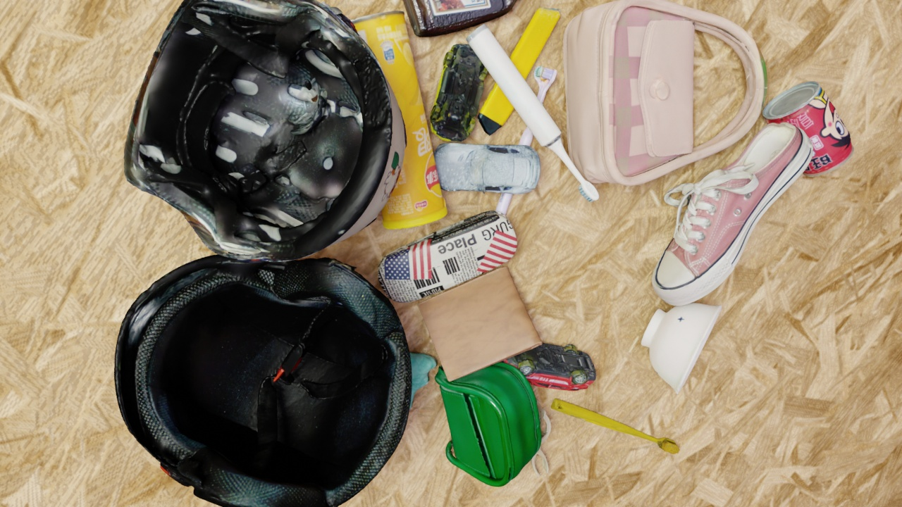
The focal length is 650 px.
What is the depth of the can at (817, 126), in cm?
75.7
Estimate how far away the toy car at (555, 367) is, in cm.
77.5
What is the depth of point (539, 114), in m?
0.676
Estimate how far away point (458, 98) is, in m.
0.681
